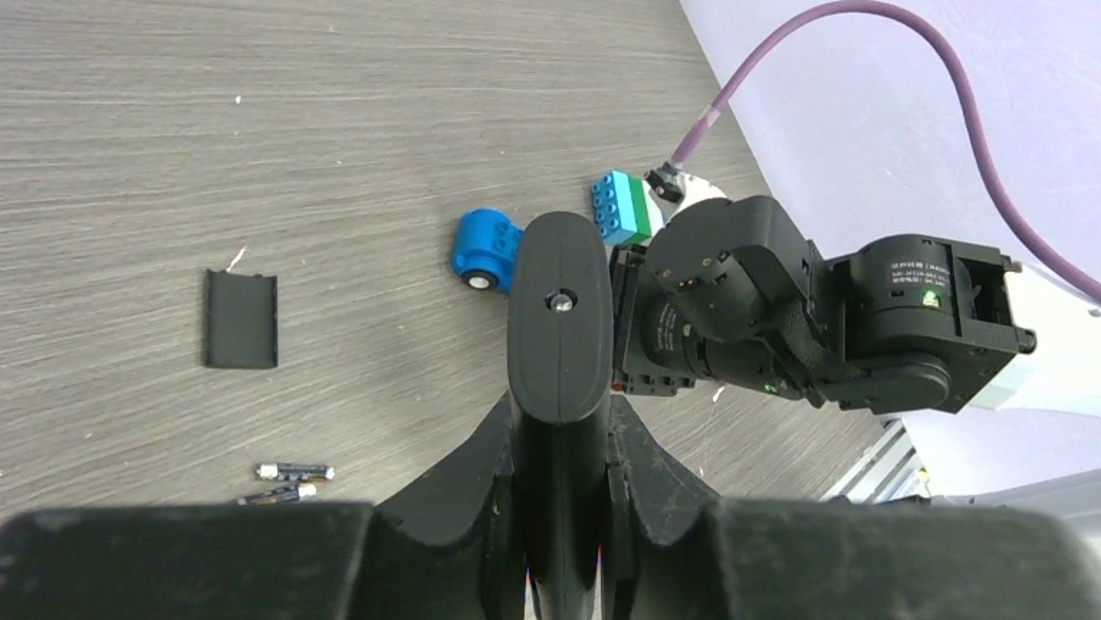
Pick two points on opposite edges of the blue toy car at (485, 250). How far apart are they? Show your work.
Real size ~ 6.3 cm
Edges: (478, 287), (494, 208)
Size in the image = sqrt((494 - 478)**2 + (287 - 208)**2) = 81 px
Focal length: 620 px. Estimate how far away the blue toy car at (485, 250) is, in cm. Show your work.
Depth = focal length * real size / size in the image = 620 * 6.3 / 81 = 48.2 cm
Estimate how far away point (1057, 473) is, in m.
0.716
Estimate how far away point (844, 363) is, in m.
0.301
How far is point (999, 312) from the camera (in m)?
0.287
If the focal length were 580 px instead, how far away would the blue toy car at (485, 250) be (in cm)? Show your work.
Depth = focal length * real size / size in the image = 580 * 6.3 / 81 = 45.1 cm
